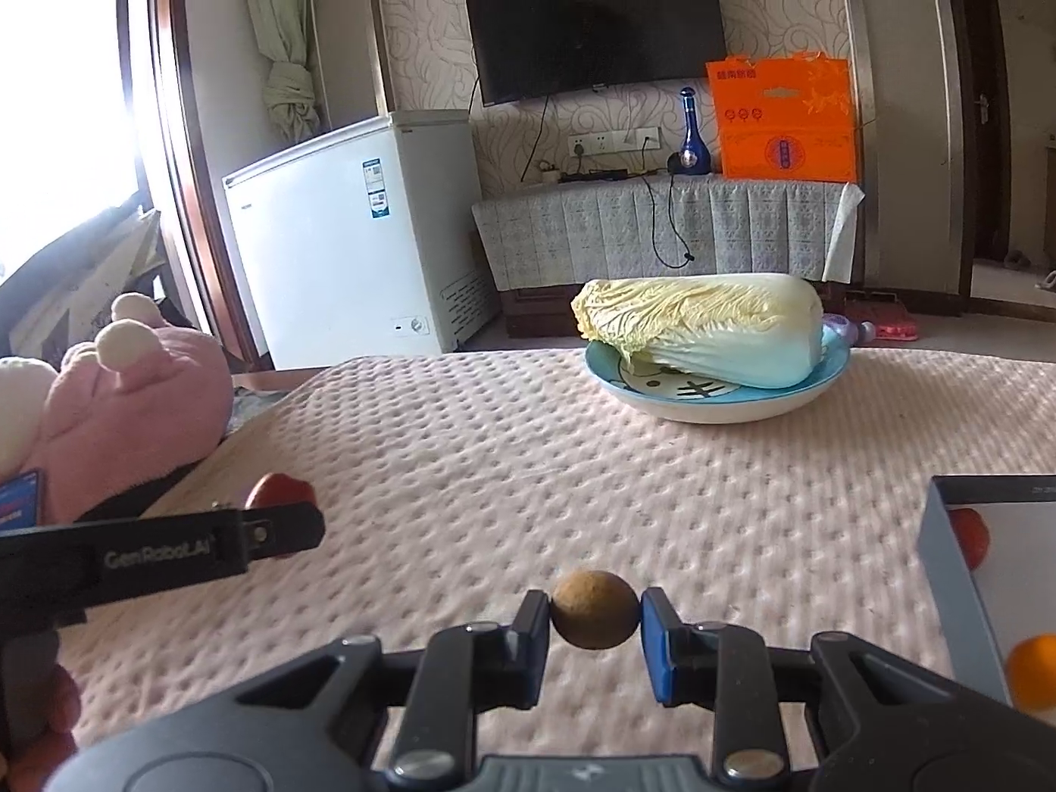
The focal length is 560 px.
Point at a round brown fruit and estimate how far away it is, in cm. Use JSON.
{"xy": [594, 618], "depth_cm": 13.5}
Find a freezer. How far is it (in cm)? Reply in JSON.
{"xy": [354, 228], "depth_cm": 160.3}
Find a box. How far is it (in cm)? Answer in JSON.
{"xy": [1051, 489], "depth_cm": 21.3}
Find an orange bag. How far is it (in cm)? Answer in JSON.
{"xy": [782, 121], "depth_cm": 130.2}
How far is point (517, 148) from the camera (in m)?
1.930
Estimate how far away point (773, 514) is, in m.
0.291
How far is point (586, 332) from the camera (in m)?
0.450
